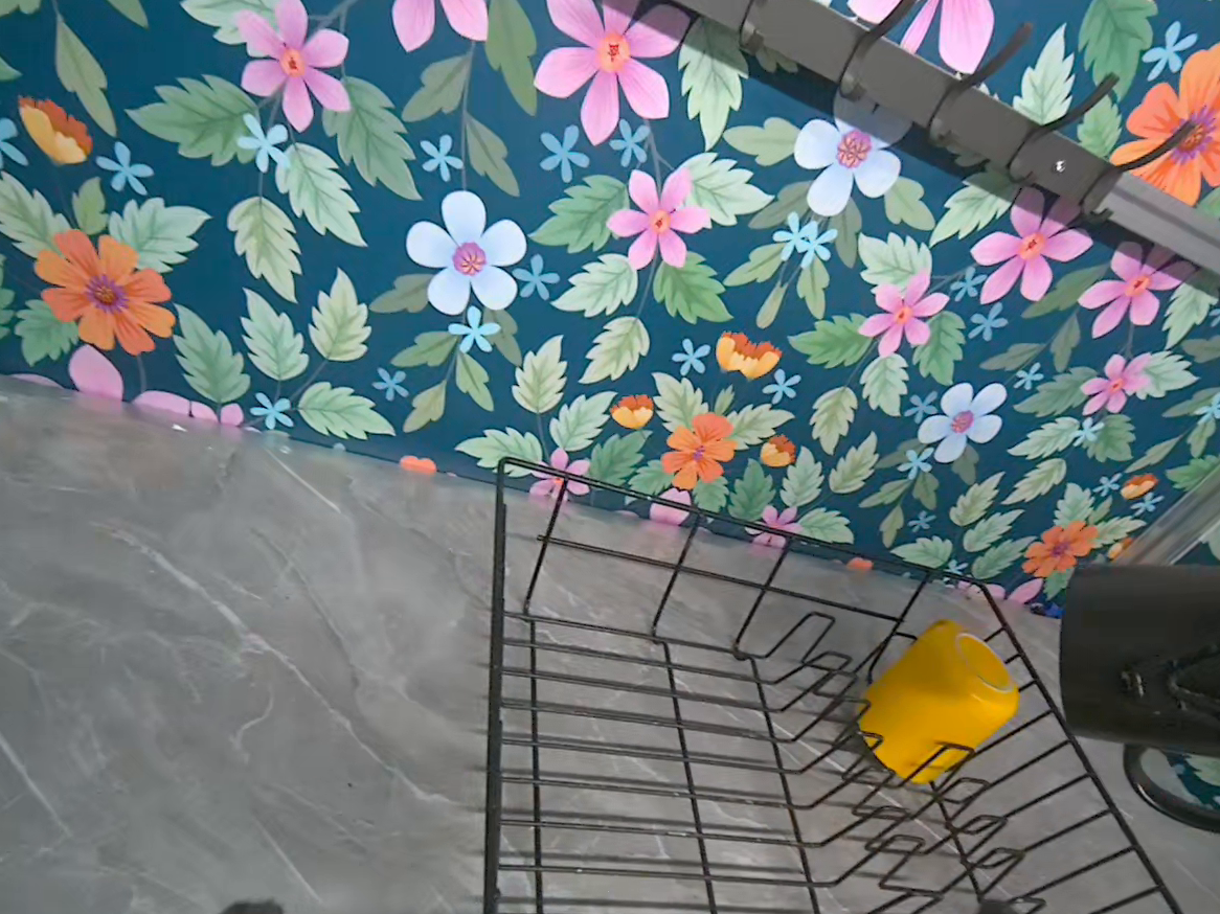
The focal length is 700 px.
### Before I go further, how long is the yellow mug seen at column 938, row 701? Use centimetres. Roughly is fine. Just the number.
12

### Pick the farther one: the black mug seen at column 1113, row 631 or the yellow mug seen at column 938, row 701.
yellow mug

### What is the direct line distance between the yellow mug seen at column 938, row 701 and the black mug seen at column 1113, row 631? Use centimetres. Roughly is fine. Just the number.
21

